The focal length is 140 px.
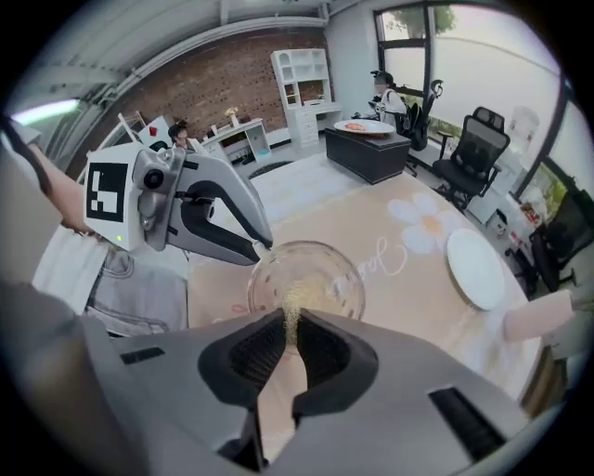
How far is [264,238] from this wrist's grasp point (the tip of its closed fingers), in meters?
0.06

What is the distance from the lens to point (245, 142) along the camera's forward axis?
7.770ft

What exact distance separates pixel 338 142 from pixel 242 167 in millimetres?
2707

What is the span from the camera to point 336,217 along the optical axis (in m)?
0.26

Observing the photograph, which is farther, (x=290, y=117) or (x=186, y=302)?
(x=290, y=117)

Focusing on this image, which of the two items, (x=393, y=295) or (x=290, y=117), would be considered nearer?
(x=393, y=295)

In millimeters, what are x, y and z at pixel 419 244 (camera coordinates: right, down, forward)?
(217, 5, 192)

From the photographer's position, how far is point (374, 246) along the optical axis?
0.21 meters

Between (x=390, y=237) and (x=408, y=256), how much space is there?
44 millimetres

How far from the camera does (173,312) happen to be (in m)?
0.17

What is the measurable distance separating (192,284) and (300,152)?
8.981 feet

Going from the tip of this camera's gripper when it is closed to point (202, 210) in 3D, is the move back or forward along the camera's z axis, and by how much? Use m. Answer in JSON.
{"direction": "forward", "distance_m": 0.031}

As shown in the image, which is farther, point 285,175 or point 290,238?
point 285,175

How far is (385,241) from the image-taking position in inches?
8.31

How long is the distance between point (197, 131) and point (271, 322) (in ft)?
11.06

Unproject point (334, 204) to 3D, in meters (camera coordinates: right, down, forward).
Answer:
(0.087, -0.078, 0.284)

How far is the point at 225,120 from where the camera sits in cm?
202.7

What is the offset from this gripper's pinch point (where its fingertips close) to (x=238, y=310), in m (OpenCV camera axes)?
(-0.077, 0.054, 0.091)

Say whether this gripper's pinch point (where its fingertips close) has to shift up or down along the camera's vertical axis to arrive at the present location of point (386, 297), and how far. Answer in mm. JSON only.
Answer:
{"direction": "down", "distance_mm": 25}

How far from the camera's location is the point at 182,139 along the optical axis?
4.459 feet

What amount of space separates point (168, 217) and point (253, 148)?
2980 mm

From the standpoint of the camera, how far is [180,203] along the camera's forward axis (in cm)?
10.9

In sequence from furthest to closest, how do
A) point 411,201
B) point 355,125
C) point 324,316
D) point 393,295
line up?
point 355,125, point 411,201, point 393,295, point 324,316

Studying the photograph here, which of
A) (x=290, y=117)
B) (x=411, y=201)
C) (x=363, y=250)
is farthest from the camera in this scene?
(x=290, y=117)

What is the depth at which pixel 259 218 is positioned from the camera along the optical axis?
0.395ft

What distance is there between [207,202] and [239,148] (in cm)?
306.3

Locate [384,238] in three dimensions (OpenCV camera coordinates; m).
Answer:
(0.156, -0.004, 0.214)
